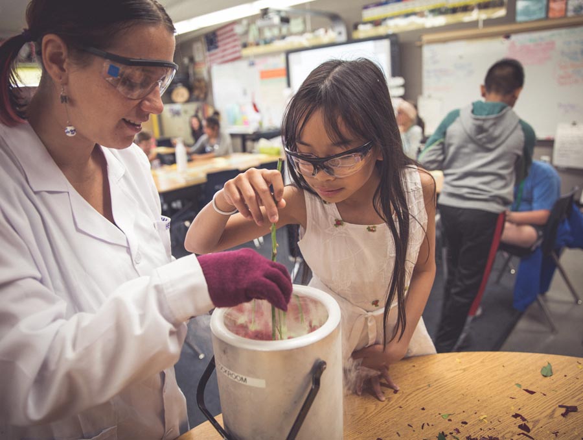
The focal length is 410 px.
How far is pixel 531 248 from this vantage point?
307 centimetres

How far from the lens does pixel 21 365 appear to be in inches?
22.5

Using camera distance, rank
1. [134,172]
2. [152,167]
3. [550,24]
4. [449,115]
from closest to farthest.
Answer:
[134,172], [449,115], [550,24], [152,167]

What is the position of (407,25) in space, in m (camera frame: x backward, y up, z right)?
(-5.26, 2.49, 1.49)

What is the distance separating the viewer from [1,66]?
2.64 ft

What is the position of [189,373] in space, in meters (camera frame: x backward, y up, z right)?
(-2.50, -0.93, -0.62)

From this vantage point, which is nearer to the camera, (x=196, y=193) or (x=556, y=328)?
(x=556, y=328)

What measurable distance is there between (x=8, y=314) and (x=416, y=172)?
104cm

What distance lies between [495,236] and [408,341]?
6.56ft

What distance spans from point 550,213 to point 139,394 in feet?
10.1

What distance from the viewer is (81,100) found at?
0.81 metres

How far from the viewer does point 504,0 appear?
4.48m

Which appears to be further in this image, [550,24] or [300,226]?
[550,24]

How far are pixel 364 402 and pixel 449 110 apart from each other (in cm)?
486

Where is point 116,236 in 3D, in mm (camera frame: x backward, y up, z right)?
(-915, -37, -390)

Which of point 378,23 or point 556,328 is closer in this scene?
point 556,328

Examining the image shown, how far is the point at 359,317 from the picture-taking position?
3.68 ft

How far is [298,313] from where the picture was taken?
2.49ft

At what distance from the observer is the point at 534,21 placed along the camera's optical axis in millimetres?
4293

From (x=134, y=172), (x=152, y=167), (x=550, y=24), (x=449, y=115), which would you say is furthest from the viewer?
(x=152, y=167)

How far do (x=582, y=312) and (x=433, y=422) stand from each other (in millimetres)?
3150

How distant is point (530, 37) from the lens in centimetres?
436

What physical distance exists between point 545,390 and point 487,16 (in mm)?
4826
